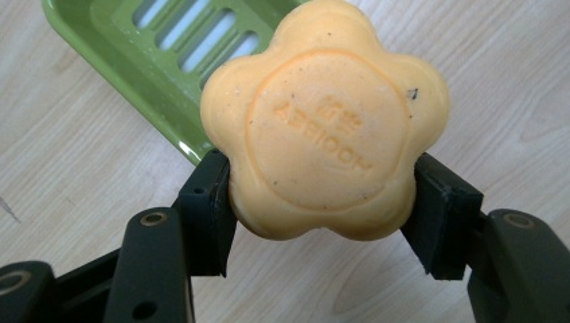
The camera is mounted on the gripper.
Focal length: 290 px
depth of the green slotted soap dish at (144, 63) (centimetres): 15.4
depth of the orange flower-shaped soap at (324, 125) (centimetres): 6.2
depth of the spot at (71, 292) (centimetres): 6.2
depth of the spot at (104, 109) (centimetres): 17.6
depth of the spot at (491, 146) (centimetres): 16.4
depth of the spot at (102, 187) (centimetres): 18.1
